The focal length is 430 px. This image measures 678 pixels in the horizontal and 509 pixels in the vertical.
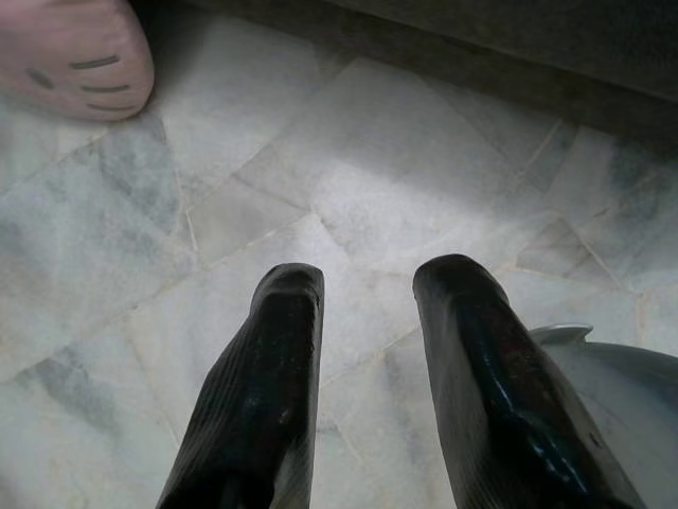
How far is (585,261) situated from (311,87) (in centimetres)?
50.8

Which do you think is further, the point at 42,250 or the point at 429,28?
the point at 42,250

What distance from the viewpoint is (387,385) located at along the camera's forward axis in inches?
25.30

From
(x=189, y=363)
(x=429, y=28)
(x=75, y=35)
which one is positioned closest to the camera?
(x=429, y=28)

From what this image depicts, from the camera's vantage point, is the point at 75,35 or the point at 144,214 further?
the point at 144,214

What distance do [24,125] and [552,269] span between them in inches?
37.94

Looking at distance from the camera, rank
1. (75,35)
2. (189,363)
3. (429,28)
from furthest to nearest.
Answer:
1. (189,363)
2. (75,35)
3. (429,28)

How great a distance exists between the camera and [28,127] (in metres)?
0.808

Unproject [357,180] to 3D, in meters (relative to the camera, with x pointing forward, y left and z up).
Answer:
(0.683, -0.025, 0.118)

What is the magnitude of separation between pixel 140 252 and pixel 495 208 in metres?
0.584

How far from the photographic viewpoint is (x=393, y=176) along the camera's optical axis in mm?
674

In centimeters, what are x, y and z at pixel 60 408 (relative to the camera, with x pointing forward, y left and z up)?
(72.8, 47.9, -26.1)

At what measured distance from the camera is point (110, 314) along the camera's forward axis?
2.389 feet

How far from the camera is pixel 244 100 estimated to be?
0.743 metres

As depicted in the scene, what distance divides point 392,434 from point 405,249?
275mm

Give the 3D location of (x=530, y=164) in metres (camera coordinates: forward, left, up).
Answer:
(0.642, -0.283, 0.136)

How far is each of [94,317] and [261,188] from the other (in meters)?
0.363

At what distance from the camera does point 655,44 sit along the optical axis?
34.0cm

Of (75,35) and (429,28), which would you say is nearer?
(429,28)

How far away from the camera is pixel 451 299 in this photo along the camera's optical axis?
7.6cm

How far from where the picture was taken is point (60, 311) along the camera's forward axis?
0.747 m

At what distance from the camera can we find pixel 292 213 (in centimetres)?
69.4

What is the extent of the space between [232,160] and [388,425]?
492mm
